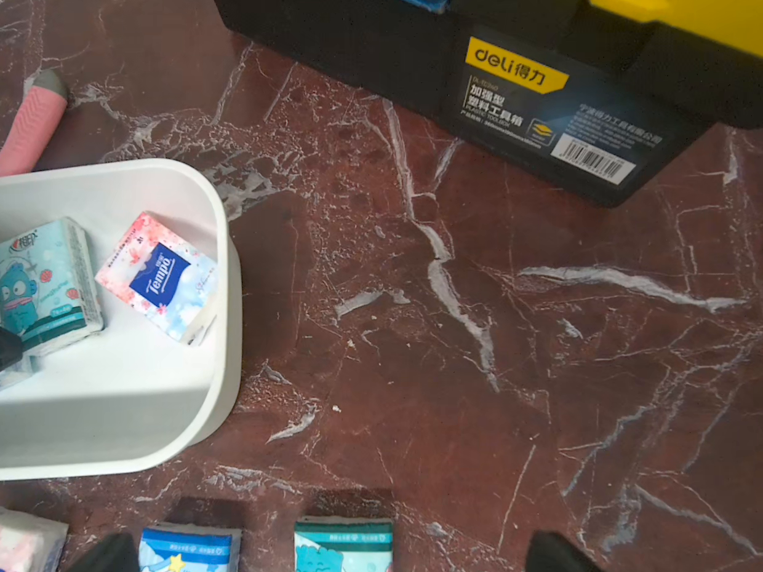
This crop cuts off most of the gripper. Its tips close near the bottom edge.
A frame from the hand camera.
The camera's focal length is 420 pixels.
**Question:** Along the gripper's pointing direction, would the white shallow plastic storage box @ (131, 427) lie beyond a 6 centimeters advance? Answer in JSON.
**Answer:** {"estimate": true}

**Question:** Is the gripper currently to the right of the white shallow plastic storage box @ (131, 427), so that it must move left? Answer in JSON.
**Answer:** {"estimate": true}

